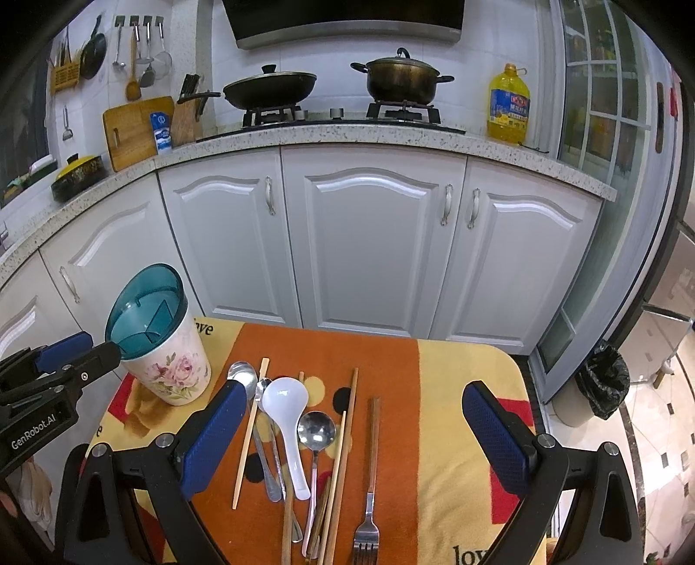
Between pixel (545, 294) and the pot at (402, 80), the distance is 30.9 in.
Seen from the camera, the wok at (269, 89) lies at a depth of 23.0 in.
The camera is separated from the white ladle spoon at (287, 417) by 10.6 in.
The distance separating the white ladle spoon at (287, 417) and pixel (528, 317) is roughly 33.2 in.
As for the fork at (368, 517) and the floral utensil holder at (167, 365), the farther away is the floral utensil holder.
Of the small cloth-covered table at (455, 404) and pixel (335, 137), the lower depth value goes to the small cloth-covered table at (455, 404).
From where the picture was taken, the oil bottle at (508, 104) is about 24.7 in away.
